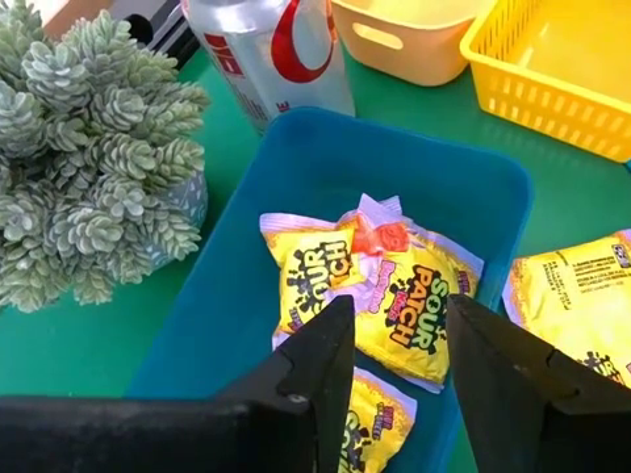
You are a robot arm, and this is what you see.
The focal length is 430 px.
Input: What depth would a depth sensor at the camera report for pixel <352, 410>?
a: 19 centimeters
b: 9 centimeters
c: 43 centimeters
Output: a
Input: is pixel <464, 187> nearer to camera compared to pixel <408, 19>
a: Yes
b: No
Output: a
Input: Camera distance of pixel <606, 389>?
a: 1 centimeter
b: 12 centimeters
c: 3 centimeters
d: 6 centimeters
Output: d
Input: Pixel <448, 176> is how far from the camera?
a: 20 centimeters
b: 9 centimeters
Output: a
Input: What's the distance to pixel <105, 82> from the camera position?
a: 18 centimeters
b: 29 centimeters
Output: a
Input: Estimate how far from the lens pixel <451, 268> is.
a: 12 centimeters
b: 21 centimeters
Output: b
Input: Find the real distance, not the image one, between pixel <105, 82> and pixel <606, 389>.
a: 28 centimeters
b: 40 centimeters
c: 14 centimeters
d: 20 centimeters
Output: d
